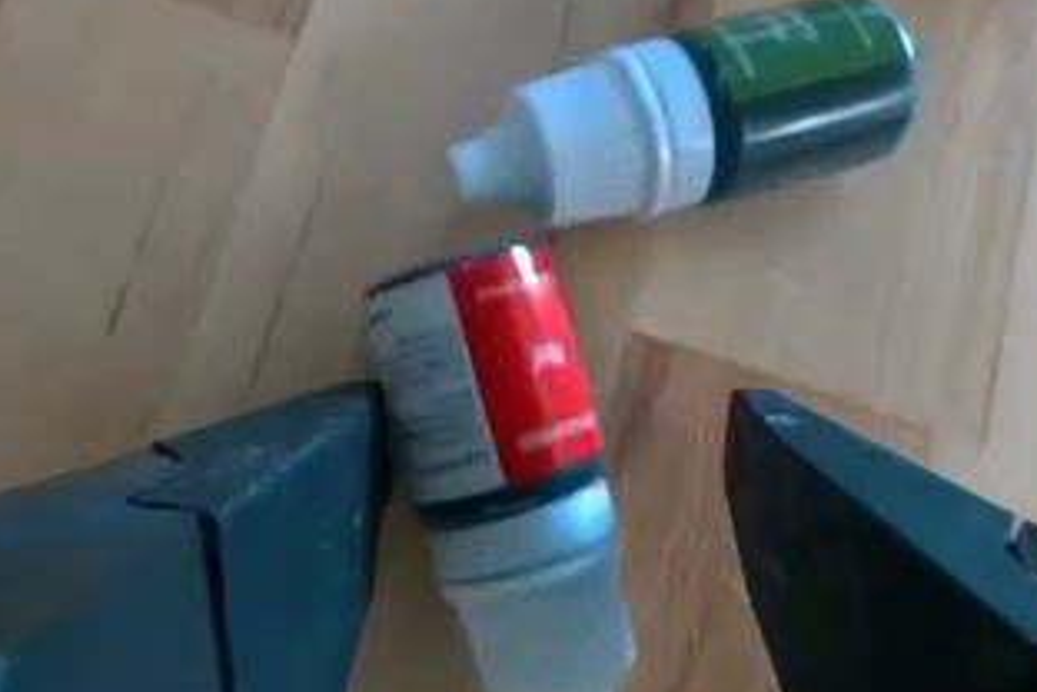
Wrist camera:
Q1. Tell me the actual length of the bottle at (716, 111). I need it in cm. No need to be exact. Don't use digits.
A1. four centimetres

